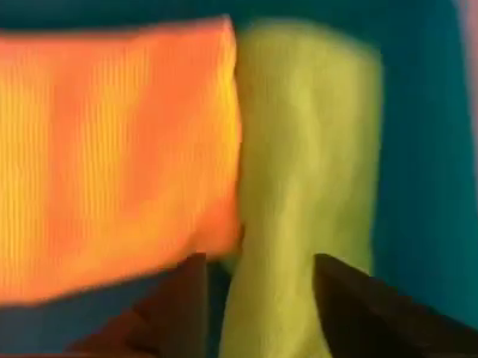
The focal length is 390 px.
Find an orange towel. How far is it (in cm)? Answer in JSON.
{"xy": [47, 144], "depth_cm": 14.9}
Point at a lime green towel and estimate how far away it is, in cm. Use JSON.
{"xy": [308, 73], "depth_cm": 17.0}
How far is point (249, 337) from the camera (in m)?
0.16
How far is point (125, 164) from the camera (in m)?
0.15
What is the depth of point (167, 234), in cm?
15.9
